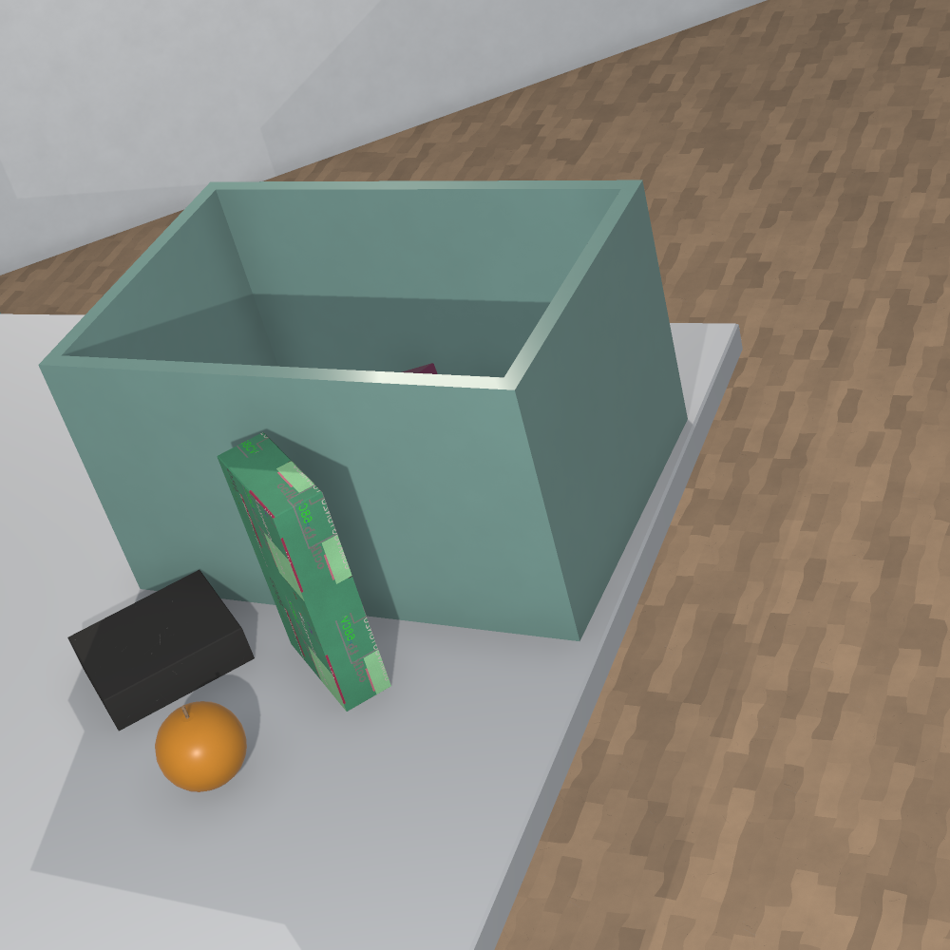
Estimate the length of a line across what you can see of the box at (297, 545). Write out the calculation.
True size ≈ 20.2 cm
Opposite edges: (254, 436), (360, 703)
Size in the image = sqrt((360 - 254)^2 + (703 - 436)^2) = 287 px
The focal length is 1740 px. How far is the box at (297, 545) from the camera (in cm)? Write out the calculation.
Depth = focal length * true size / size in the image = 1740 * 20.2 / 287 = 122.5 cm
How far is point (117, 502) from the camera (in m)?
1.332
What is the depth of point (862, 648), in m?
2.215
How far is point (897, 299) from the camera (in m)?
2.808
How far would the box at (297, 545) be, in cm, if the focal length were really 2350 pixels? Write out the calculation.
Depth = focal length * true size / size in the image = 2350 * 20.2 / 287 = 165.4 cm
